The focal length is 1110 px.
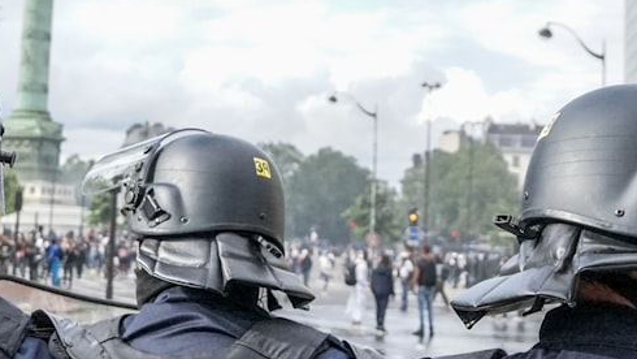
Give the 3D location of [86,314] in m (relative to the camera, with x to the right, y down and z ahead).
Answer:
(-0.90, 0.52, 4.31)

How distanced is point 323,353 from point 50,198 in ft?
204

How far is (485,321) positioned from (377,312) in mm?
6415

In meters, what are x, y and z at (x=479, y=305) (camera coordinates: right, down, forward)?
(0.32, 0.25, 2.24)

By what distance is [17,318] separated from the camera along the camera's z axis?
2.12 m

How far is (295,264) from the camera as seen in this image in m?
40.1

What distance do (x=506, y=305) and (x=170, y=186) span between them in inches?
73.9

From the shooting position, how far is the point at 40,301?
3.51 m

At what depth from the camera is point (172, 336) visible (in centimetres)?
324

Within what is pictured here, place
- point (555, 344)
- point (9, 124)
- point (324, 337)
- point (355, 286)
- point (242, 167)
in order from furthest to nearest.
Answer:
point (9, 124) > point (355, 286) > point (242, 167) > point (324, 337) > point (555, 344)

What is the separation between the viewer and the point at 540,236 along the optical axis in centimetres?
226

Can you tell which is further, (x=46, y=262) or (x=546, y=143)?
(x=46, y=262)

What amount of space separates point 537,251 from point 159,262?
1704 millimetres

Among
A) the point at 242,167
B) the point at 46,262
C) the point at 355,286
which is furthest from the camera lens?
the point at 46,262

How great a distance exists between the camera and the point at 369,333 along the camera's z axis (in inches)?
848

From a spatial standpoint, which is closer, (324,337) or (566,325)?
(566,325)

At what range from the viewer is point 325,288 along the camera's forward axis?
41.7m

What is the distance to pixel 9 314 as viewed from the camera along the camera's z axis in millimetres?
2127

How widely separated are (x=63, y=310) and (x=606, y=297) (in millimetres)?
2071

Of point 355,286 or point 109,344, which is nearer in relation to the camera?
point 109,344

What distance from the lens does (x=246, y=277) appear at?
351 cm

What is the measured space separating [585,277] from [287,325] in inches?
48.6

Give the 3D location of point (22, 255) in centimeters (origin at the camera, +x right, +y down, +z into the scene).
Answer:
(-990, 254, 3709)
